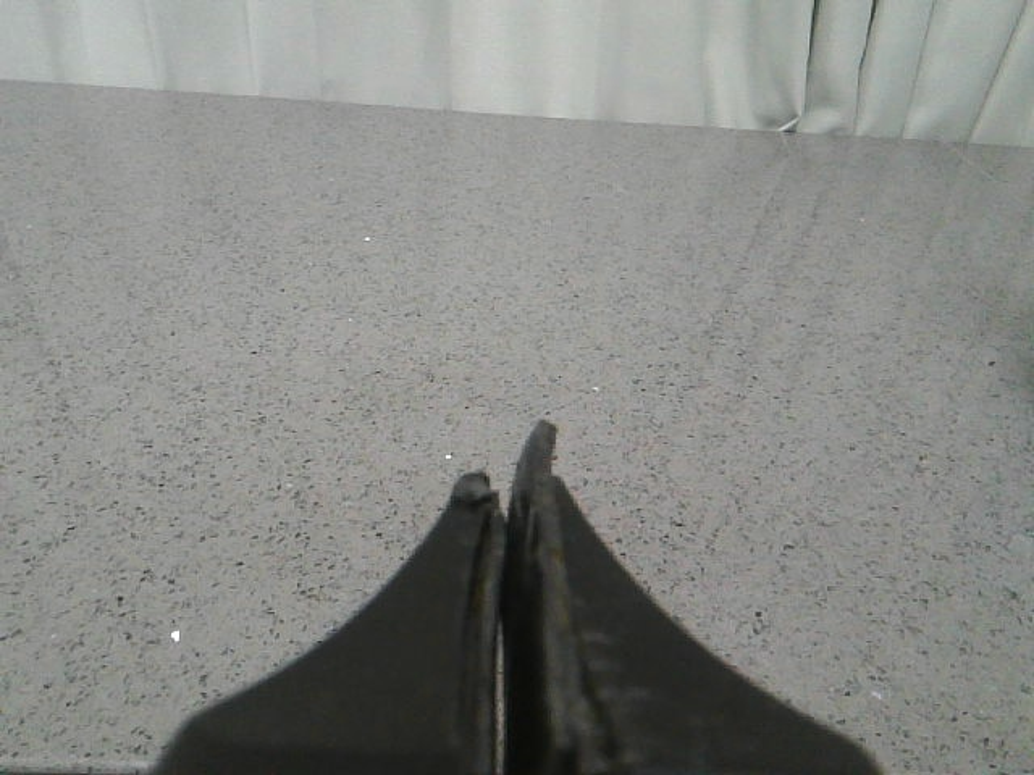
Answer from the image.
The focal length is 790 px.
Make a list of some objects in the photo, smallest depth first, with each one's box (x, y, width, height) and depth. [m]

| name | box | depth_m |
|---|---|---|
| black object | [155, 421, 724, 354] | 0.091 |
| white curtain | [0, 0, 1034, 147] | 0.751 |

